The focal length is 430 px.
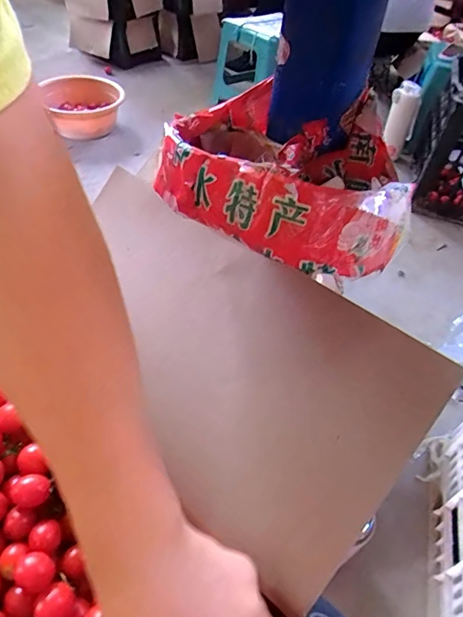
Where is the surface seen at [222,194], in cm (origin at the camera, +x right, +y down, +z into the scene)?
(-0.5, -6.3, 23.6)

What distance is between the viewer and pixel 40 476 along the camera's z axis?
0.323 metres

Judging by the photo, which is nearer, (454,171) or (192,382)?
(192,382)

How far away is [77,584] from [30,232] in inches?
10.49

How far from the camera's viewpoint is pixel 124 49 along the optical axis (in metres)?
1.661

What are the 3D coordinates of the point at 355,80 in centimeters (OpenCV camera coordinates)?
(7.3, -13.4, 25.1)

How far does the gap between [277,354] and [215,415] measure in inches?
2.69

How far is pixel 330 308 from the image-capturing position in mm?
308

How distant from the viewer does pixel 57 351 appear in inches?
7.87

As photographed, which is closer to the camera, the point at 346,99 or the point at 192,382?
the point at 346,99

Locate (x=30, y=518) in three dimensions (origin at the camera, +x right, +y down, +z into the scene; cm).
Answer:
(-15.0, 15.7, 31.7)

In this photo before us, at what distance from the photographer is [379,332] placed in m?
0.289

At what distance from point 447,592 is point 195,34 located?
187.6cm

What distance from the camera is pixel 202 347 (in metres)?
0.344

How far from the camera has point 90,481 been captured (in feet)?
0.693

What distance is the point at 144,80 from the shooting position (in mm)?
1685

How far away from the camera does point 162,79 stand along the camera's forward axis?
1.702m

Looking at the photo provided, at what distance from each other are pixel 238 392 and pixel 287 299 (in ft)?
0.264

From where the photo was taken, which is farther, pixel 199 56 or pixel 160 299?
pixel 199 56

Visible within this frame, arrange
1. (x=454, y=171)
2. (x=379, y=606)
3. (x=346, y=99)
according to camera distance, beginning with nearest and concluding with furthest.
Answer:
(x=346, y=99) < (x=379, y=606) < (x=454, y=171)

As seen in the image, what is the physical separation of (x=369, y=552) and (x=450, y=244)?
29.17 inches

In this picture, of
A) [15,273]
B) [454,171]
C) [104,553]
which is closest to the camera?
[15,273]

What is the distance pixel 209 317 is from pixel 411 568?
18.62 inches
